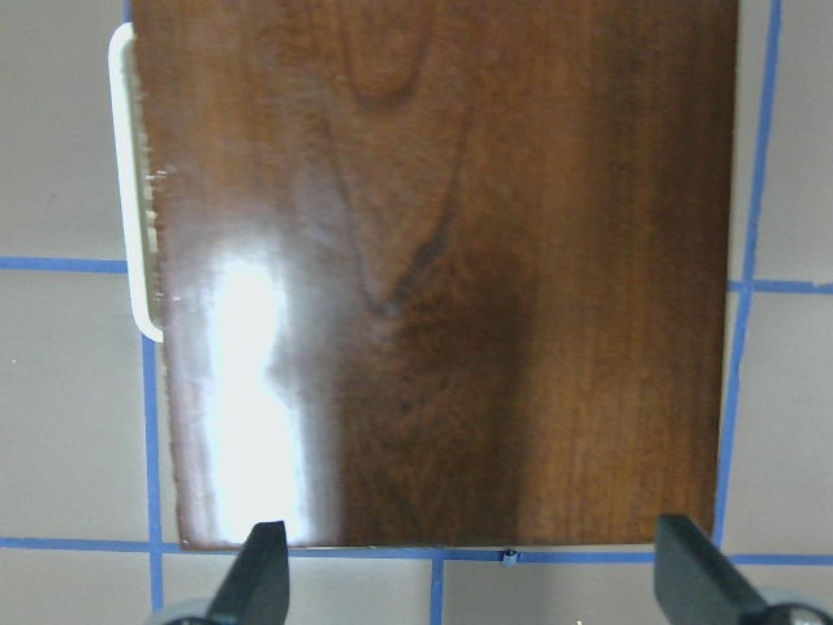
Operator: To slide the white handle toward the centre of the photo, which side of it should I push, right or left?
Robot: left
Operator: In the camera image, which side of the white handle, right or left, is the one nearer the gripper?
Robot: right
